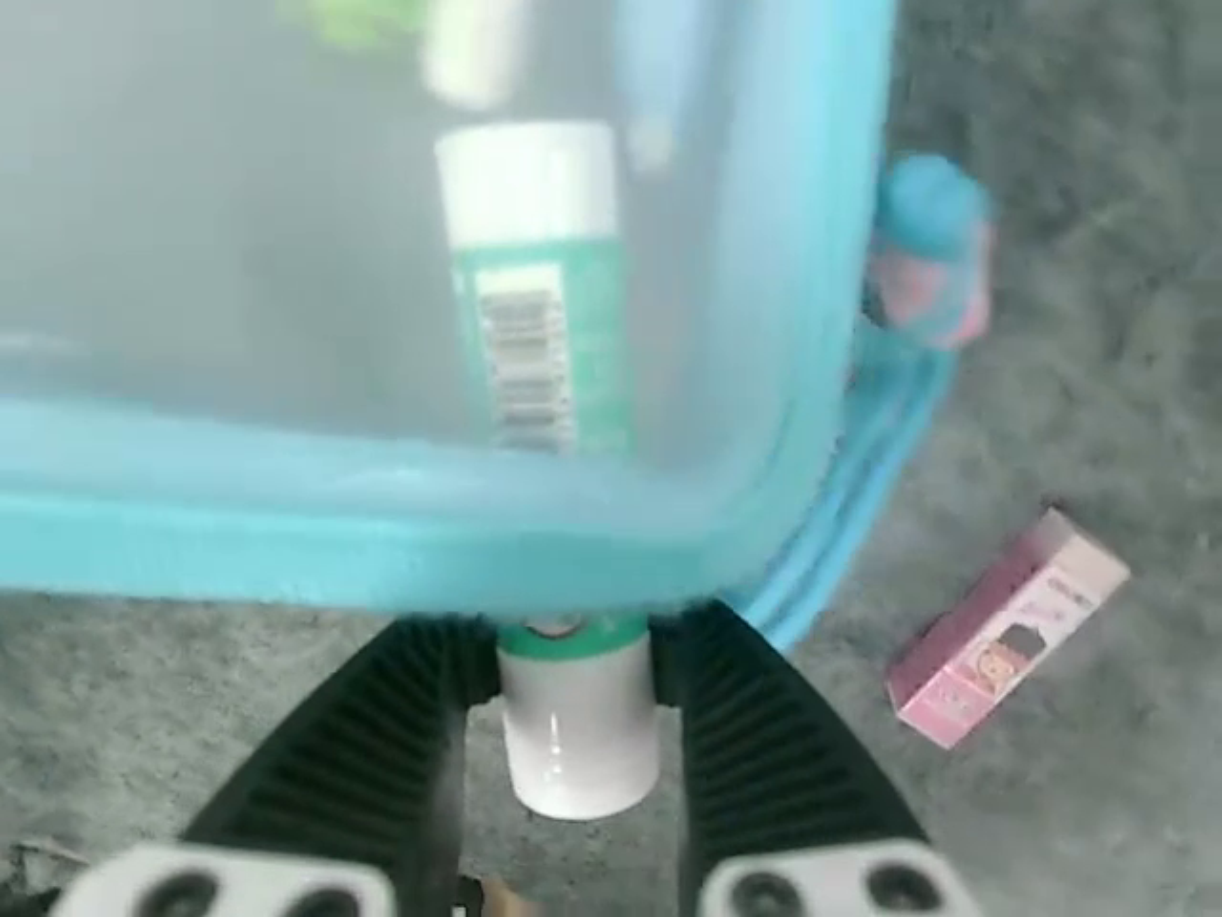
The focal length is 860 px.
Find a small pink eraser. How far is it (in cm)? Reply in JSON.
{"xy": [1054, 574], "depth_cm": 18.9}
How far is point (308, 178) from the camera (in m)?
0.166
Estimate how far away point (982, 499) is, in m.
0.197
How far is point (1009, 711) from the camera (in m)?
0.223
